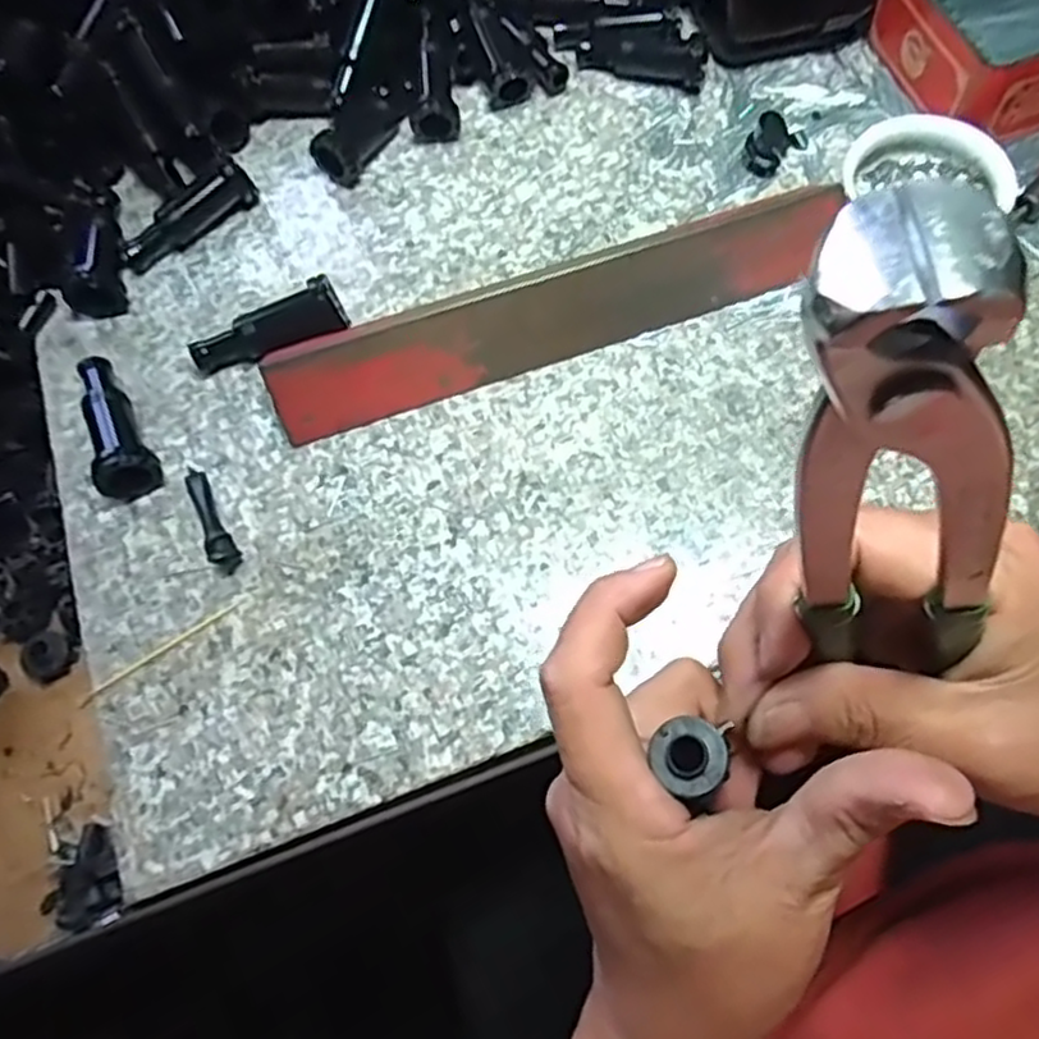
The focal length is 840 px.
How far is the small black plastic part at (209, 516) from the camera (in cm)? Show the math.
Endpoints: (188, 470), (233, 570)
Physical span ≈ 4.4 cm
Apparent span = √((233 - 188)² + (570 - 470)²) = 110 px
Distance = focal length × physical span / apparent span = 840 × 4.4 / 110 = 33.6 cm
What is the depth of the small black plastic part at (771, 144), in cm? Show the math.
Endpoints: (787, 126), (746, 168)
Physical span ≈ 2.8 cm
Apparent span = √((787 - 746)² + (168 - 126)²) = 59 px
Distance = focal length × physical span / apparent span = 840 × 2.8 / 59 = 39.9 cm
